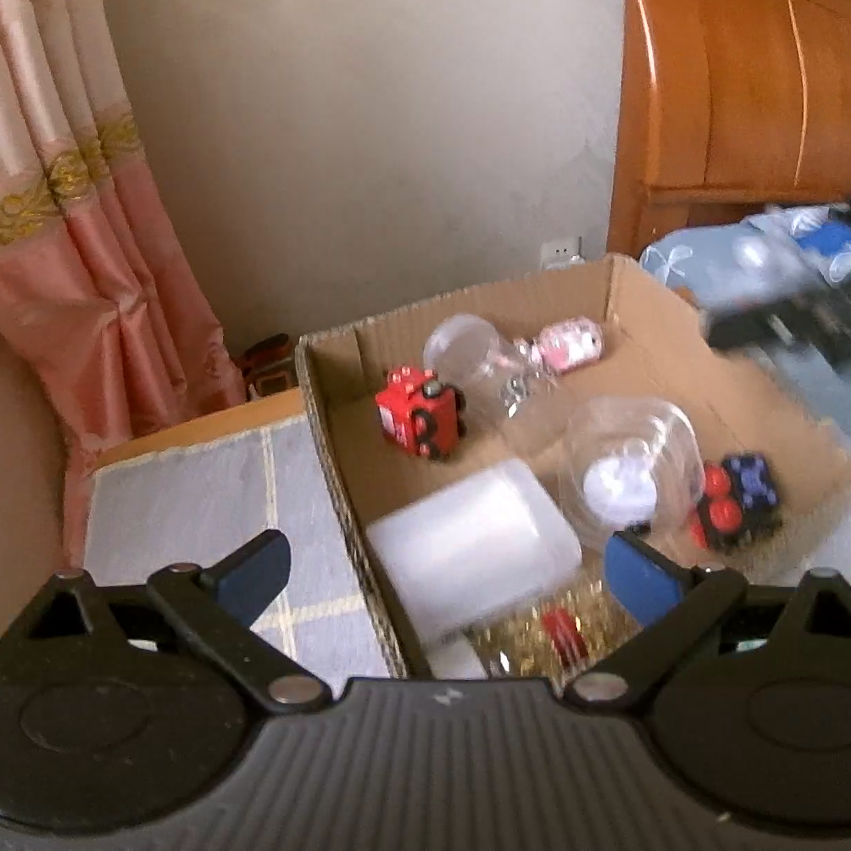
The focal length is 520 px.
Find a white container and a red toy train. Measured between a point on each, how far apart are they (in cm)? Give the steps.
White container: at (486, 544), depth: about 22.5 cm
Red toy train: at (420, 409), depth: about 28.4 cm
Difference in the image plane: about 6.8 cm
Depth difference = 28.4 - 22.5 = 5.9 cm
Total distance = sqrt(difference in the image plane^2 + depth difference^2) = sqrt(6.8^2 + 5.9^2) = 9.0 cm
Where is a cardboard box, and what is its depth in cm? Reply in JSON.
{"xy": [656, 353], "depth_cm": 36.9}
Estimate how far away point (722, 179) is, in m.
0.703
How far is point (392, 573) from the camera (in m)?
0.217
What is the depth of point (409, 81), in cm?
67.0
